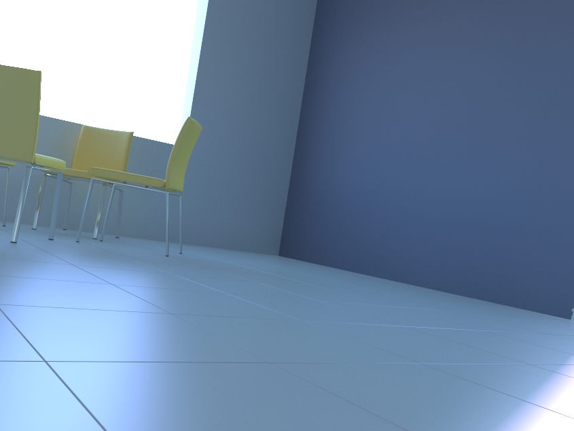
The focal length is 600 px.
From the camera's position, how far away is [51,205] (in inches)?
154

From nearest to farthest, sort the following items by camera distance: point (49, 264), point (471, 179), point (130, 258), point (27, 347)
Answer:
point (27, 347)
point (49, 264)
point (130, 258)
point (471, 179)

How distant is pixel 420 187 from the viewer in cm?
381

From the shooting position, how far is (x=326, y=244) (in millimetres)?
4485

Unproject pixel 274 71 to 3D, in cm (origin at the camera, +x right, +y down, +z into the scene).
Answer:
(-10, -116, 483)

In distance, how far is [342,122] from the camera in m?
4.54

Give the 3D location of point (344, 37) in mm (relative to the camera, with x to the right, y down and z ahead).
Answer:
(445, -1373, 4652)

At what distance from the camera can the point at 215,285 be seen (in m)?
1.97

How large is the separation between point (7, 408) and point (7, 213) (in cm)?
352

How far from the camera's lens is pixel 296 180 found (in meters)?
4.91

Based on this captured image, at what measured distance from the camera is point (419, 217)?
378 cm

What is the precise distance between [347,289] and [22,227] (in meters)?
1.99

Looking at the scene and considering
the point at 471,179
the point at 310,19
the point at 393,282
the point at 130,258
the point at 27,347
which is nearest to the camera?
the point at 27,347

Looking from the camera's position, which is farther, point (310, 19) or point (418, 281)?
point (310, 19)

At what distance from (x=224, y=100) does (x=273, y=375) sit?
153 inches

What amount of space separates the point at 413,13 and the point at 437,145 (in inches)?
39.2

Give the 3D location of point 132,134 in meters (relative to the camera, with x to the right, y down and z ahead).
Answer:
(-1.00, -0.53, 3.87)

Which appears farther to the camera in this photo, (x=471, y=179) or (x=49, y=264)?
(x=471, y=179)

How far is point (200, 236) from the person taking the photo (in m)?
4.55

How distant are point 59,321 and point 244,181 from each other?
374 cm

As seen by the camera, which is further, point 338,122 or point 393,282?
point 338,122

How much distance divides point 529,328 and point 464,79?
1.89 m

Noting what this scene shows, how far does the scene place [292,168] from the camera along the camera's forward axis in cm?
498
